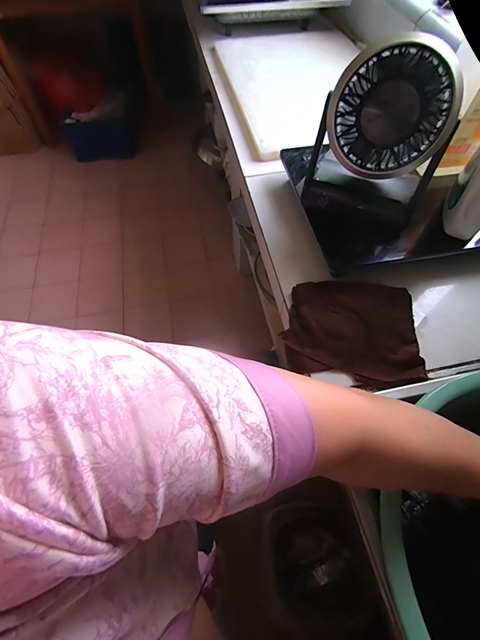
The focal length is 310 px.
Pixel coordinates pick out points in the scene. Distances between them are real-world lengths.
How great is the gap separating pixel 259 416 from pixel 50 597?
0.425 ft

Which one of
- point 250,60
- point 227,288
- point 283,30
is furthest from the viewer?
point 227,288

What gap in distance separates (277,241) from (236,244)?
0.946 meters

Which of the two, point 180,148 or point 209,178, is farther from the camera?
point 180,148

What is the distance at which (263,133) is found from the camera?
650 mm

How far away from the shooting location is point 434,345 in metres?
0.430

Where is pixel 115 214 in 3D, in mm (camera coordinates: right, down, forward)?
(-627, -532, 1579)

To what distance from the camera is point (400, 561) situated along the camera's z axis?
0.991 ft

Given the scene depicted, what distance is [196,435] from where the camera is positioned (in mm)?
157

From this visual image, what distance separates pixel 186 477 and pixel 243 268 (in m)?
1.313

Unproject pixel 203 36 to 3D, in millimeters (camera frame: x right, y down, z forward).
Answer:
(-109, -850, 937)

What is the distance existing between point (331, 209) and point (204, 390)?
40.2 cm

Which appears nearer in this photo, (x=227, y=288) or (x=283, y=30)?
(x=283, y=30)

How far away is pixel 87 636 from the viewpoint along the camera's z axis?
17.1cm

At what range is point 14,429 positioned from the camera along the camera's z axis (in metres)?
0.110

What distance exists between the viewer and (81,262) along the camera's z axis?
1.614 m

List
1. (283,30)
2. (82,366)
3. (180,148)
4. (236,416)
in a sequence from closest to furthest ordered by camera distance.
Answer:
(82,366), (236,416), (283,30), (180,148)

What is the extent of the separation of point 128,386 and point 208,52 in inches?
44.12

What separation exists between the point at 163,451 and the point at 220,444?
33 mm

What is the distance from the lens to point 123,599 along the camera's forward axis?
0.660 ft

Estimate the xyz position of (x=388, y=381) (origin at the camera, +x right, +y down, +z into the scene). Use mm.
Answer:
(189, 79, 399)

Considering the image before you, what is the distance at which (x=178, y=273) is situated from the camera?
157.3 centimetres

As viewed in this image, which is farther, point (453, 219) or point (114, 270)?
point (114, 270)
